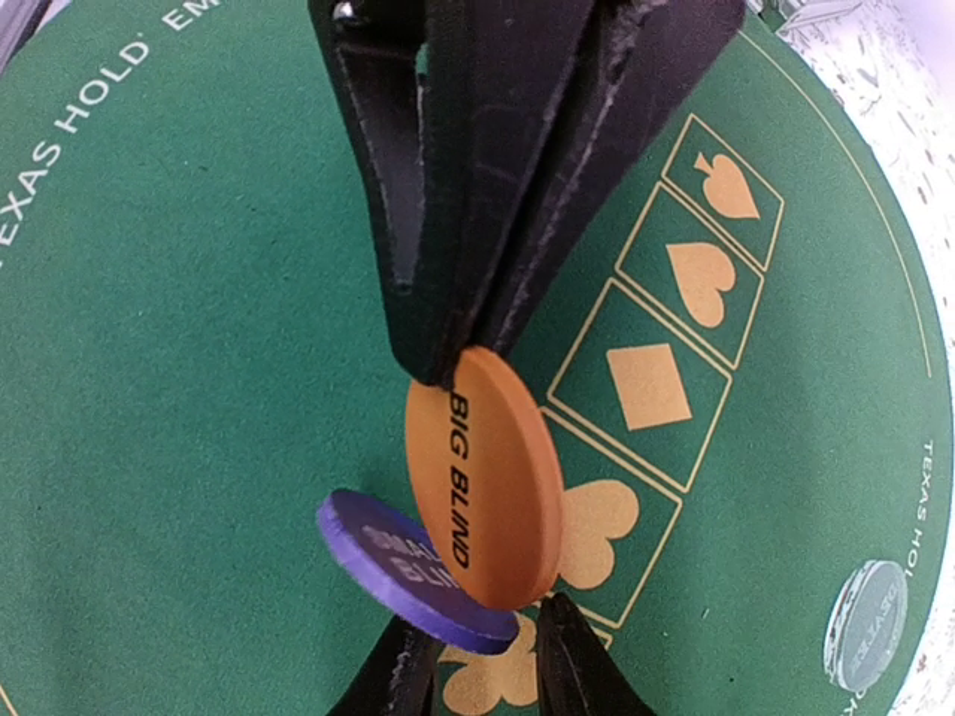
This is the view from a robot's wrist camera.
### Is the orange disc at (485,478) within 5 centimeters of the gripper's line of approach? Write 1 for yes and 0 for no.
1

